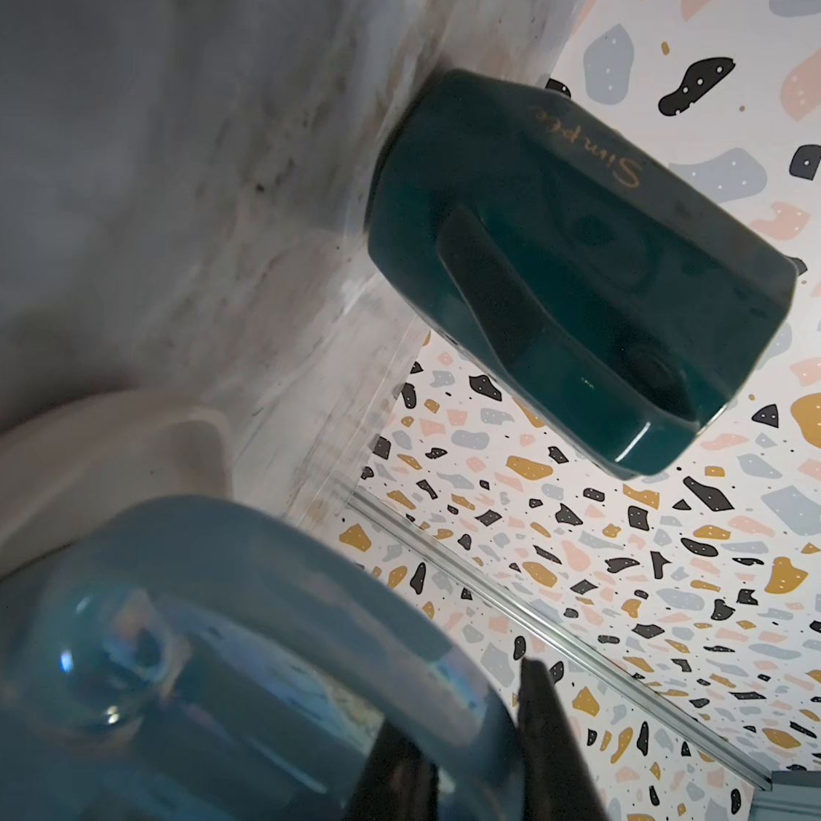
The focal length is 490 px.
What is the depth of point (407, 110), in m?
0.139
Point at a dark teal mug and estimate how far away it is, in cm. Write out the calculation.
Location: (600, 287)
Edges: (392, 136), (735, 393)
Size in the image = √((735 − 392)² + (393 − 136)²) = 429 px
Physical size ≈ 11.2 cm
Distance from the camera = focal length × physical size / size in the image = 490 × 11.2 / 429 = 12.8 cm
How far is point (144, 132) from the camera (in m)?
0.067
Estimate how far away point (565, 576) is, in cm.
78.2
